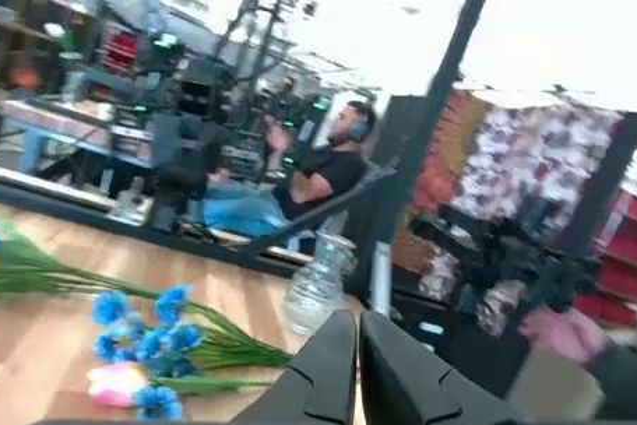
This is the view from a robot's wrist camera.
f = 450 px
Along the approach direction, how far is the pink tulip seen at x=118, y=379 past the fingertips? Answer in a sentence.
The pink tulip seen at x=118, y=379 lies ahead of the gripper tips, along the gripper axis, by 21.4 centimeters.

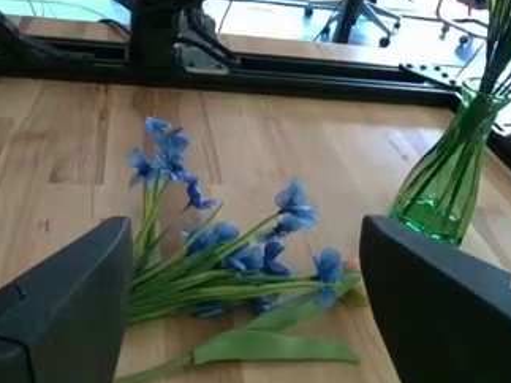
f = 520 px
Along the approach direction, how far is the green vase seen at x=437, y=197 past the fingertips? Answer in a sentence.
The green vase seen at x=437, y=197 lies ahead of the gripper tips, along the gripper axis, by 26.4 centimeters.

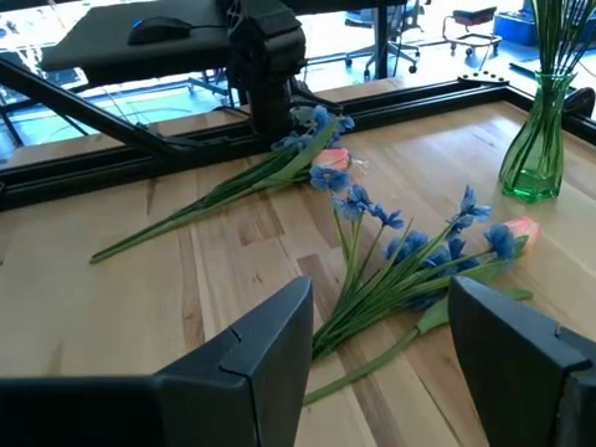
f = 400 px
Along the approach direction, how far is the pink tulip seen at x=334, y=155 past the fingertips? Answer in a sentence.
The pink tulip seen at x=334, y=155 lies ahead of the gripper tips, along the gripper axis, by 35.7 centimeters.

